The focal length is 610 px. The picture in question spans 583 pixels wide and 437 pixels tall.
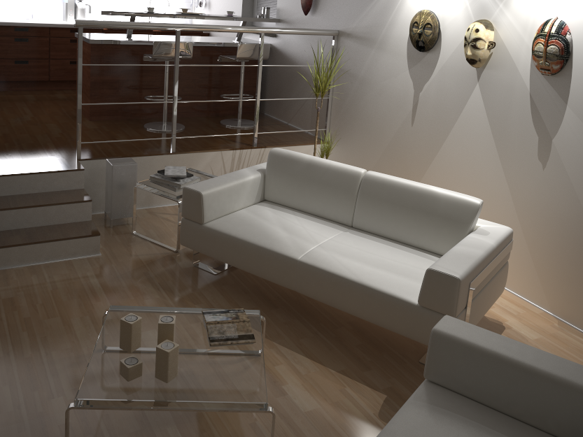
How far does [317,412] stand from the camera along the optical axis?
2900 millimetres

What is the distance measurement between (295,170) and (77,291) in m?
1.53

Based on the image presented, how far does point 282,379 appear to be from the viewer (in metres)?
3.10

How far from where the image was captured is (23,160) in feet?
14.6

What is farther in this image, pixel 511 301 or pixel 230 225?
pixel 511 301

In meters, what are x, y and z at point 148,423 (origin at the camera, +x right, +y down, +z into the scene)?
(-0.60, 0.84, 2.74)

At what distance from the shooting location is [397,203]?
12.2 ft

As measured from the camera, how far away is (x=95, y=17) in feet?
24.9

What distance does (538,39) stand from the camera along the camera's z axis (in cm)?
358

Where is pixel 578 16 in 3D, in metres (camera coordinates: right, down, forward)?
(1.64, -1.14, 3.40)

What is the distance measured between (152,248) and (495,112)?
8.16 ft

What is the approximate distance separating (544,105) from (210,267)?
7.64 feet

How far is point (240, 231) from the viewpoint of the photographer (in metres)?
3.71

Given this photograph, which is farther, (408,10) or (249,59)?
(249,59)

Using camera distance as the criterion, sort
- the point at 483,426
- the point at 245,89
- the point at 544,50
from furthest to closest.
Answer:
1. the point at 245,89
2. the point at 544,50
3. the point at 483,426

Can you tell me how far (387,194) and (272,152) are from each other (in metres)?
0.89

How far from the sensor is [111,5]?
25.1 feet

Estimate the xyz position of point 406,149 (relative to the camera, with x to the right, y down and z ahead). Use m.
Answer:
(0.91, -0.54, 4.82)

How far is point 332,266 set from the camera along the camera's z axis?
3379 mm

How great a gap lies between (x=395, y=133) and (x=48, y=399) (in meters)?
3.17

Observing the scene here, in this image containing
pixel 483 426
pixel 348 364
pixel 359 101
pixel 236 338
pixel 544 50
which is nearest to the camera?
pixel 483 426

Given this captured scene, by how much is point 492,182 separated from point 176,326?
7.65 feet
